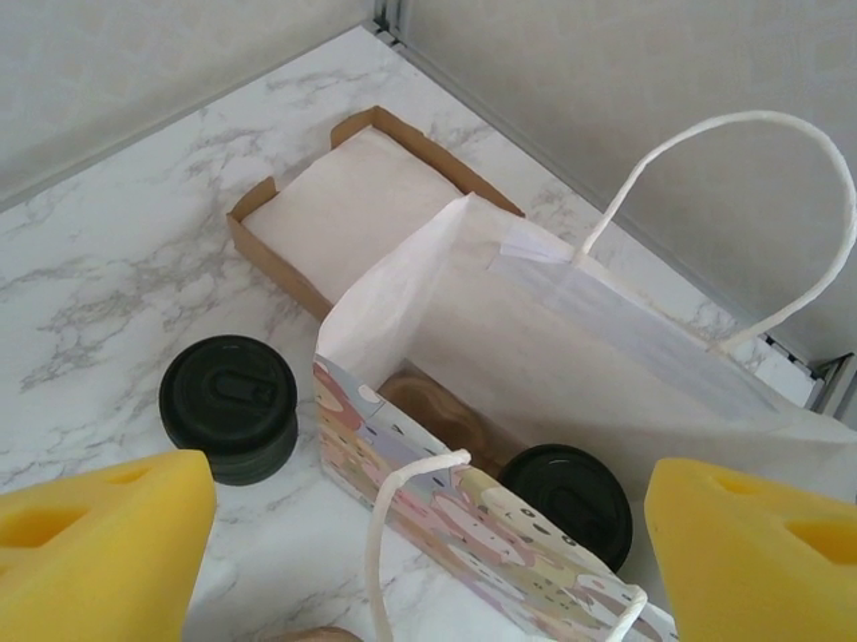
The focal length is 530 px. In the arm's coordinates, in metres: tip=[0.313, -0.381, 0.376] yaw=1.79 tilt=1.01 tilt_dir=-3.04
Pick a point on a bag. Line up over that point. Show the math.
Bag: pixel (484, 301)
Spot straight below the gripper: (350, 566)
Offset right in the picture ≈ 0.059 m
Offset up in the picture ≈ 0.135 m
Picture right, in the arm's axes = (cos(yaw), sin(yaw)) = (cos(1.79), sin(1.79)) = (-0.217, 0.976)
Picture up, in the arm's axes = (-sin(yaw), cos(yaw)) = (-0.976, -0.217)
Move = offset right × picture right + offset up × picture up = 0.059 × (-0.217, 0.976) + 0.135 × (-0.976, -0.217) = (-0.145, 0.028) m
Target = tip + move = (0.313, -0.381) + (-0.145, 0.028) = (0.168, -0.353) m
Length of the move = √((-0.145)² + 0.028²) = 0.148 m
Lined up to begin with (within 0.02 m)? 0.148 ≥ 0.02, so no
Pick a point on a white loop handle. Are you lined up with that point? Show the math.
White loop handle: pixel (718, 347)
Spot straight below the gripper: (350, 566)
Offset right in the picture ≈ 0.149 m
Offset up in the picture ≈ 0.084 m
Picture right, in the arm's axes = (cos(yaw), sin(yaw)) = (cos(1.79), sin(1.79)) = (-0.217, 0.976)
Picture up, in the arm's axes = (-sin(yaw), cos(yaw)) = (-0.976, -0.217)
Move = offset right × picture right + offset up × picture up = 0.149 × (-0.217, 0.976) + 0.084 × (-0.976, -0.217) = (-0.114, 0.127) m
Target = tip + move = (0.313, -0.381) + (-0.114, 0.127) = (0.199, -0.254) m
Length of the move = √((-0.114)² + 0.127²) = 0.171 m
Lined up (within 0.02 m)? 0.171 ≥ 0.02, so no
